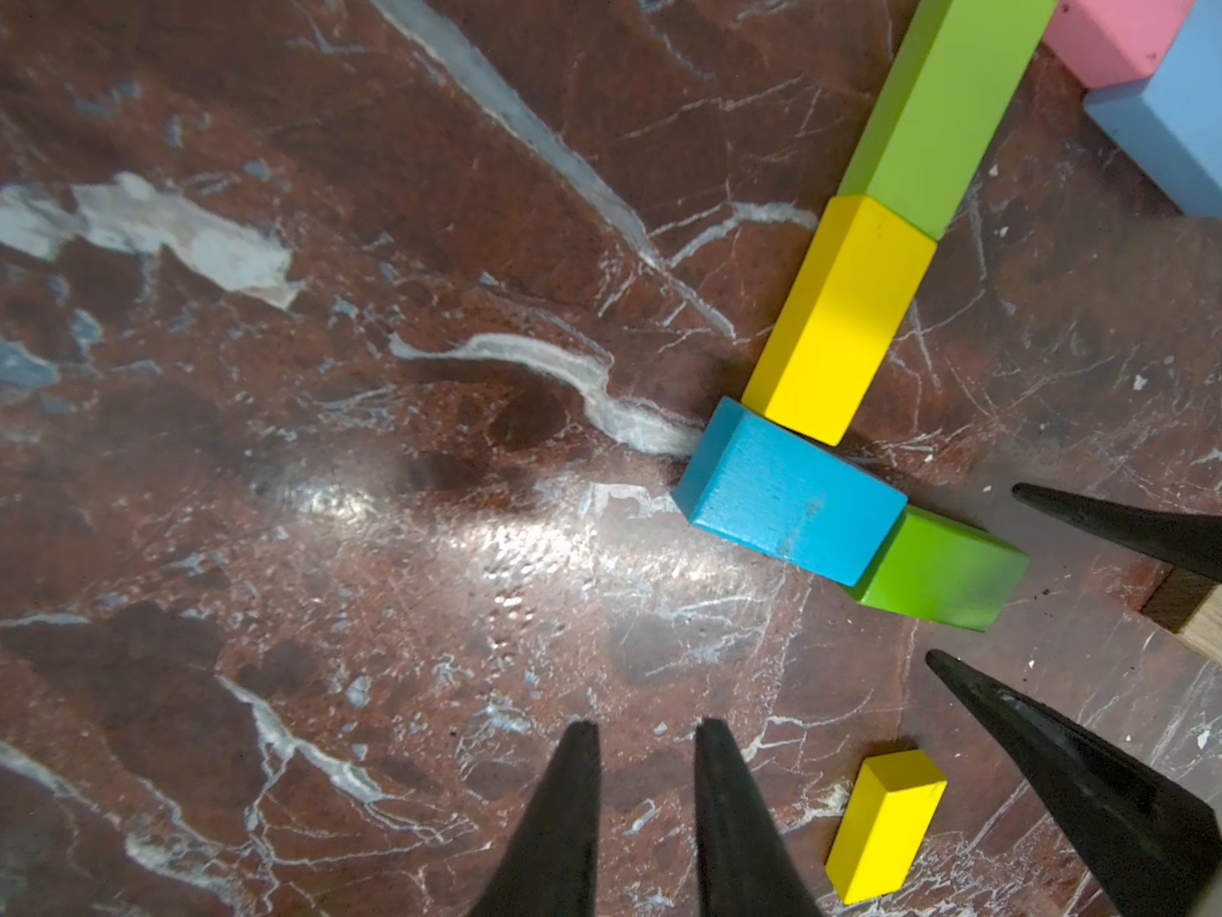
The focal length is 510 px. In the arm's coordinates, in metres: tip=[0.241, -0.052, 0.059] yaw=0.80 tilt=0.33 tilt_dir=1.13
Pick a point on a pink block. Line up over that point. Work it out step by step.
Pink block: at (1112, 40)
Where the gripper would land: (591, 586)
Gap right in the picture ≈ 0.121 m
Gap up in the picture ≈ 0.123 m
Picture right, in the arm's axes = (cos(yaw), sin(yaw)) = (cos(0.80), sin(0.80)) = (0.697, 0.717)
Picture up, in the arm's axes = (-sin(yaw), cos(yaw)) = (-0.717, 0.697)
Move = gap right × picture right + gap up × picture up = 0.121 × (0.697, 0.717) + 0.123 × (-0.717, 0.697) = (-0.004, 0.172) m
New position = tip + move = (0.241, -0.052) + (-0.004, 0.172) = (0.237, 0.120) m
Distance to move = √((-0.004)² + 0.172²) = 0.172 m
Lined up to begin with (within 0.02 m)? 0.172 ≥ 0.02, so no
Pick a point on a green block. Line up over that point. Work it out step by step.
Green block: at (969, 43)
Where the gripper would land: (591, 586)
Gap right in the picture ≈ 0.081 m
Gap up in the picture ≈ 0.119 m
Picture right, in the arm's axes = (cos(yaw), sin(yaw)) = (cos(0.80), sin(0.80)) = (0.697, 0.717)
Picture up, in the arm's axes = (-sin(yaw), cos(yaw)) = (-0.717, 0.697)
Move = gap right × picture right + gap up × picture up = 0.081 × (0.697, 0.717) + 0.119 × (-0.717, 0.697) = (-0.029, 0.141) m
New position = tip + move = (0.241, -0.052) + (-0.029, 0.141) = (0.212, 0.089) m
Distance to move = √((-0.029)² + 0.141²) = 0.144 m
Lined up to begin with (within 0.02 m)? 0.144 ≥ 0.02, so no
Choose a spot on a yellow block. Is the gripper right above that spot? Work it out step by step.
Yellow block: at (868, 259)
Where the gripper would land: (591, 586)
Gap right in the picture ≈ 0.064 m
Gap up in the picture ≈ 0.079 m
Picture right, in the arm's axes = (cos(yaw), sin(yaw)) = (cos(0.80), sin(0.80)) = (0.697, 0.717)
Picture up, in the arm's axes = (-sin(yaw), cos(yaw)) = (-0.717, 0.697)
Move = gap right × picture right + gap up × picture up = 0.064 × (0.697, 0.717) + 0.079 × (-0.717, 0.697) = (-0.012, 0.101) m
New position = tip + move = (0.241, -0.052) + (-0.012, 0.101) = (0.229, 0.049) m
Distance to move = √((-0.012)² + 0.101²) = 0.102 m
Lined up (within 0.02 m)? 0.102 ≥ 0.02, so no
